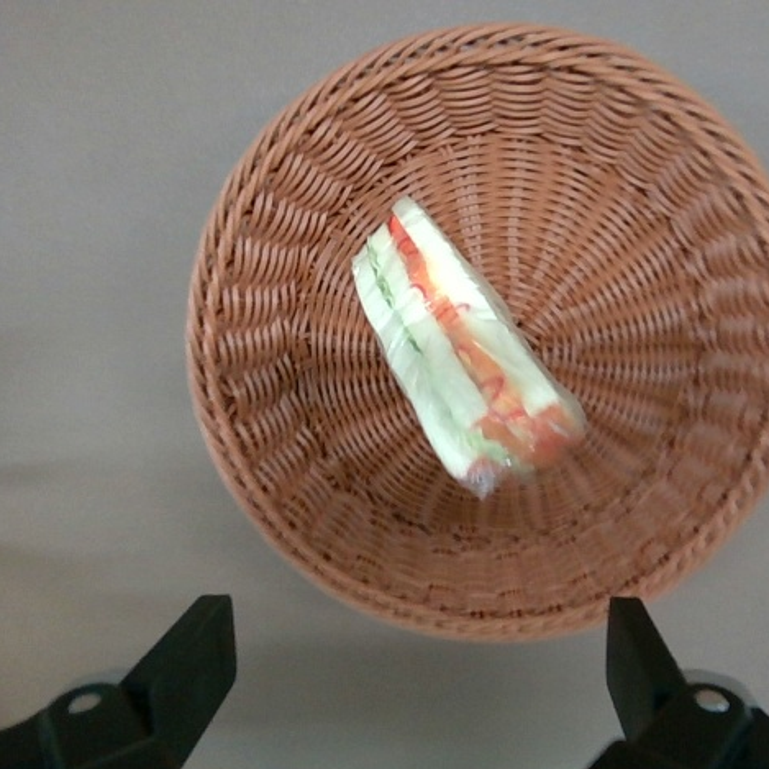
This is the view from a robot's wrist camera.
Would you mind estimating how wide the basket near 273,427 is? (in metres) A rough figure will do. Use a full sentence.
In reality, the basket near 273,427 is 0.29 m wide.

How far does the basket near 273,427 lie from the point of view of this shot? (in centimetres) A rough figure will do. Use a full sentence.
The basket near 273,427 lies at roughly 33 cm from the camera.

